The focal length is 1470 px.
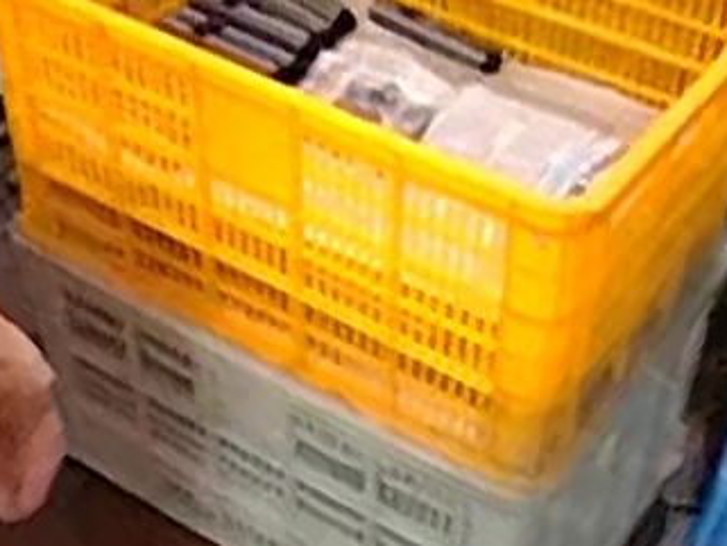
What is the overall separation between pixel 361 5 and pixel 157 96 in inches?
14.37

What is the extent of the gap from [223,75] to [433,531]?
1.482 ft

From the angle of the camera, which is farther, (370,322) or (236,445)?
(236,445)

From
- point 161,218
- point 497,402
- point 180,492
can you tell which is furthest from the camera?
point 180,492

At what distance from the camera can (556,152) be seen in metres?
1.443

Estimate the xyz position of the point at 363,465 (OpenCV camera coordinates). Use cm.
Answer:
(0.0, 17.4, 132.8)

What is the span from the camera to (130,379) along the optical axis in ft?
4.871

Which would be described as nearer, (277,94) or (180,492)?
(277,94)

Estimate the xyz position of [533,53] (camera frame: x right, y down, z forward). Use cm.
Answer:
(17.2, -22.3, 148.0)

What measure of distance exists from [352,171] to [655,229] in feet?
1.307

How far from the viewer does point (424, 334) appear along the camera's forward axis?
118.9cm

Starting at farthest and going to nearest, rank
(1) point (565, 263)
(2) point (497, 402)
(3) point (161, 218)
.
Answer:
(3) point (161, 218) > (2) point (497, 402) > (1) point (565, 263)

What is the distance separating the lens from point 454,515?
4.191 feet

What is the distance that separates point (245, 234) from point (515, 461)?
0.986ft

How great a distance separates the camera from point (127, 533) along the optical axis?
1.545 meters

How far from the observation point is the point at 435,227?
110.8 centimetres

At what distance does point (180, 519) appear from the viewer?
155.1 centimetres

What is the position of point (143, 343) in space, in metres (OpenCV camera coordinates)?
(-0.213, 0.068, 1.438)

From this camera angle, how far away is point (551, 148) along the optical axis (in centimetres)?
144.3

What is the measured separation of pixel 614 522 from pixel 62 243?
0.640 meters

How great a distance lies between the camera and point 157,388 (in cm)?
146.5

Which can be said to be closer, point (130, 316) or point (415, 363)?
point (415, 363)

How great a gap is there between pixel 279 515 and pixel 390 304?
350 mm
